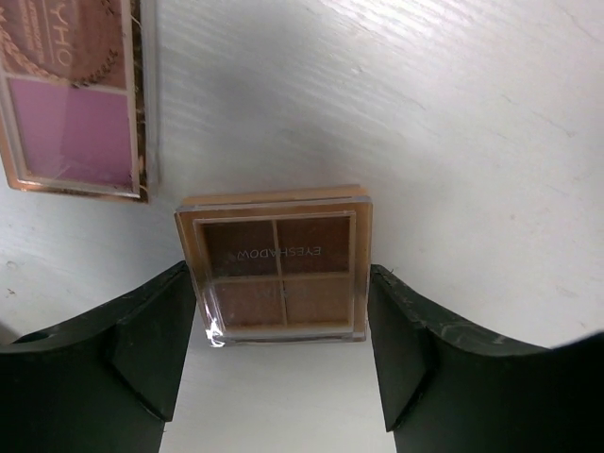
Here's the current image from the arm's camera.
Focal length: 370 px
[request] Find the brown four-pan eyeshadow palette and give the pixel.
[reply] column 275, row 274
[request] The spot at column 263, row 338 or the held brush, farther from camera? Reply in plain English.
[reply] I don't see any held brush in this image.
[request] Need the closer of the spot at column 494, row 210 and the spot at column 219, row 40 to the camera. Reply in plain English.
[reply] The spot at column 219, row 40, it seems.
